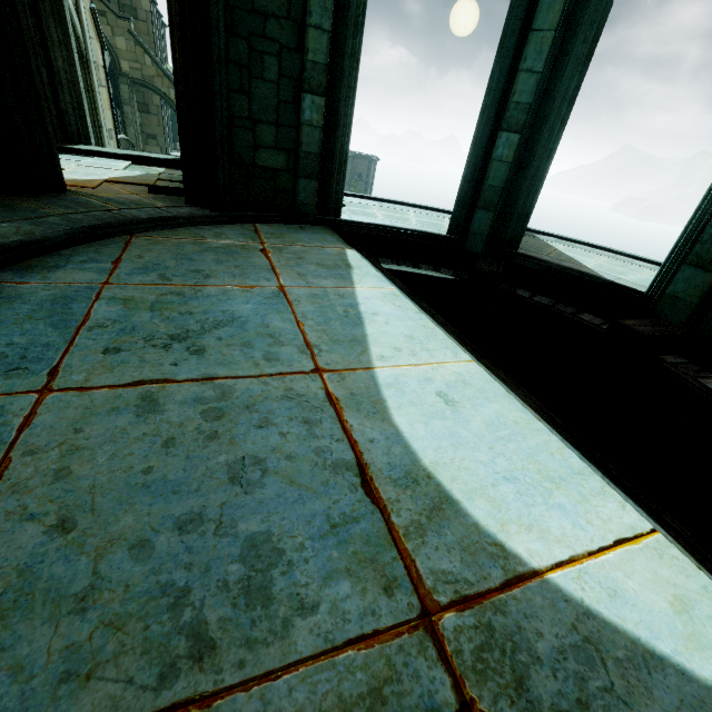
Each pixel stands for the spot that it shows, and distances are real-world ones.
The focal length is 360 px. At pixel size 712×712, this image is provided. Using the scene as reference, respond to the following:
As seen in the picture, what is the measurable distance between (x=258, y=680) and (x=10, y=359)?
2.34 meters

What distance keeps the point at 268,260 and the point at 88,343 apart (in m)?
2.44

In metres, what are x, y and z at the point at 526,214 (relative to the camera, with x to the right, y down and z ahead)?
(3.08, -2.56, 6.42)

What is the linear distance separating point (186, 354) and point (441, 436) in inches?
72.2

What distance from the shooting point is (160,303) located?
3.12 m

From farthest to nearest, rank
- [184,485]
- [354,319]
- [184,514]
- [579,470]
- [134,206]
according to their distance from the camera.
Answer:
[134,206]
[354,319]
[579,470]
[184,485]
[184,514]

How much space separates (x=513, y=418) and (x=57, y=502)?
2.54 meters

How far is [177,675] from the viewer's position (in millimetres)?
1093

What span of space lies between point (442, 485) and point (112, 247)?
14.3ft

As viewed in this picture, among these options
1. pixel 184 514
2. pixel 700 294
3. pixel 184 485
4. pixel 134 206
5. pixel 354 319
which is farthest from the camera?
pixel 134 206

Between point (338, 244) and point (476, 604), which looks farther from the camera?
point (338, 244)

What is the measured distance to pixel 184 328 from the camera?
2.81 m

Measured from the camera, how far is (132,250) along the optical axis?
4082 millimetres

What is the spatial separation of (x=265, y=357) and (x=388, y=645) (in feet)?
6.21

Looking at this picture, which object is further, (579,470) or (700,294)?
(700,294)

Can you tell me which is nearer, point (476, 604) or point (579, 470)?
point (476, 604)

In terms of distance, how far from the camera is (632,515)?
1899 millimetres

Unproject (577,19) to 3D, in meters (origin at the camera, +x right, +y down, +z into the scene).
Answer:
(3.18, -4.82, 5.09)

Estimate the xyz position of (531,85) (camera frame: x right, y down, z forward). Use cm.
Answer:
(266, -411, 540)

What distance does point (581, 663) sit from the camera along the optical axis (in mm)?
1284

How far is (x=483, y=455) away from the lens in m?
2.12

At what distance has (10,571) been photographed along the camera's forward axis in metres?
1.26

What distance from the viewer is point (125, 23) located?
21.5m
